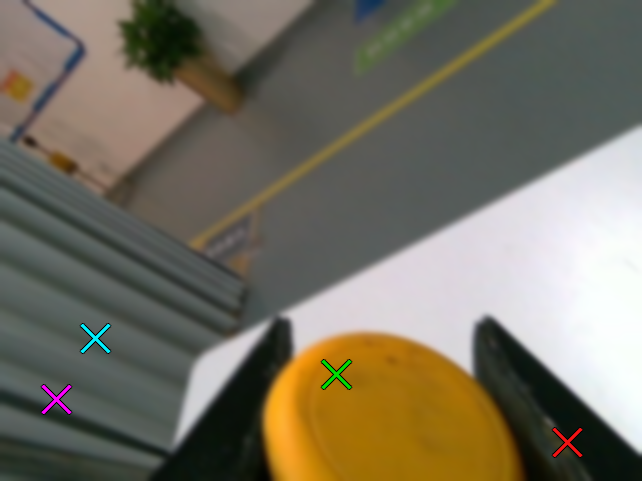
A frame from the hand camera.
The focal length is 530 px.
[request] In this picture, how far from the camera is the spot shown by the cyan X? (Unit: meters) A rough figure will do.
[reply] 1.8 m.
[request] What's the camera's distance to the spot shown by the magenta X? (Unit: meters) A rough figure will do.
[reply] 1.6 m.
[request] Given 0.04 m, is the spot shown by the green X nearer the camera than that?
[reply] No.
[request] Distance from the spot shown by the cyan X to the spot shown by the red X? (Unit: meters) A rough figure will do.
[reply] 1.9 m.
